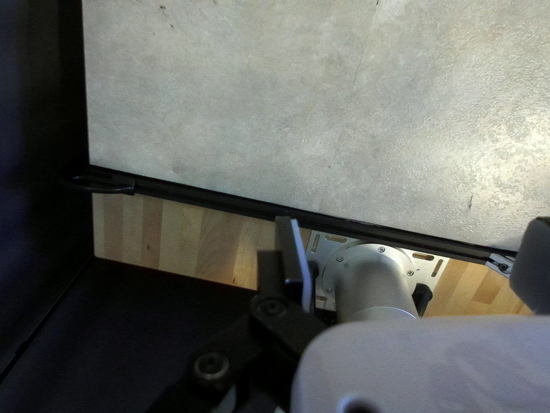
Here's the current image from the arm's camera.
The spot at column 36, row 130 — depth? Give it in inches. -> Approximately 23.3 in.
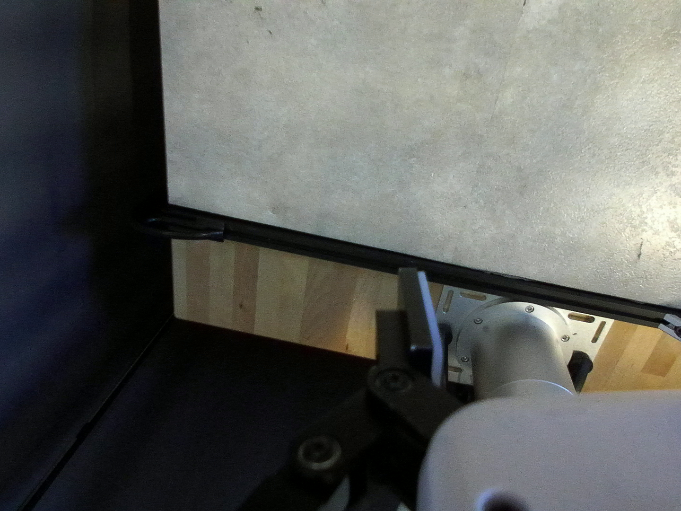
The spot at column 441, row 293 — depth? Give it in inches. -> Approximately 21.0 in.
